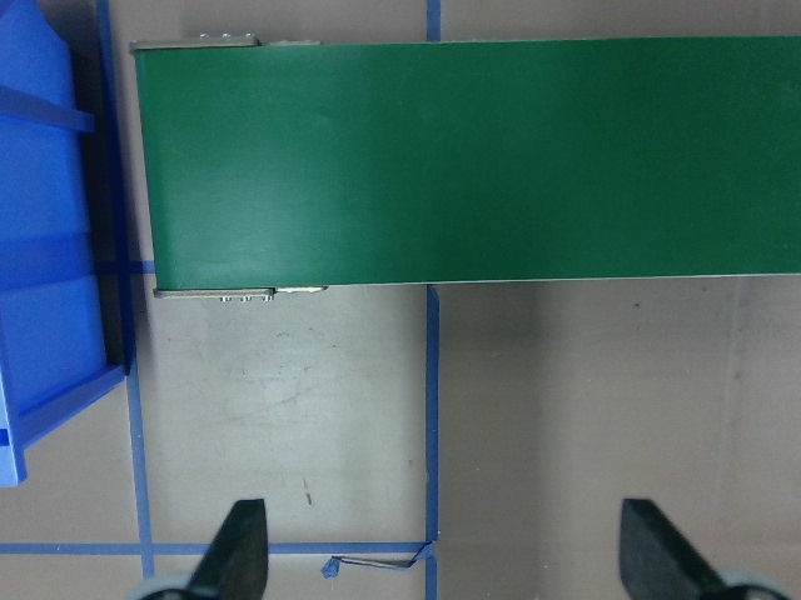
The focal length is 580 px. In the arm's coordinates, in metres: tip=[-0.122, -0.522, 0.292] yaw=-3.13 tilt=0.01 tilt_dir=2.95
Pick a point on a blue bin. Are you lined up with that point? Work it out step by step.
Blue bin: at (56, 371)
Where the gripper would land: (418, 331)
Gap right in the picture ~ -0.244 m
Gap up in the picture ~ -0.011 m
Picture right, in the arm's axes = (cos(yaw), sin(yaw)) = (cos(-3.13), sin(-3.13)) = (-1.000, -0.012)
Picture up, in the arm's axes = (-sin(yaw), cos(yaw)) = (0.012, -1.000)
Move = gap right * picture right + gap up * picture up = -0.244 * (-1.000, -0.012) + (-0.011) * (0.012, -1.000) = (0.244, 0.014) m
New position = tip + move = (-0.122, -0.522) + (0.244, 0.014) = (0.122, -0.508) m
Distance to move = sqrt(0.244**2 + 0.014**2) = 0.244 m
Lined up (within 0.02 m)? 0.244 >= 0.02, so no
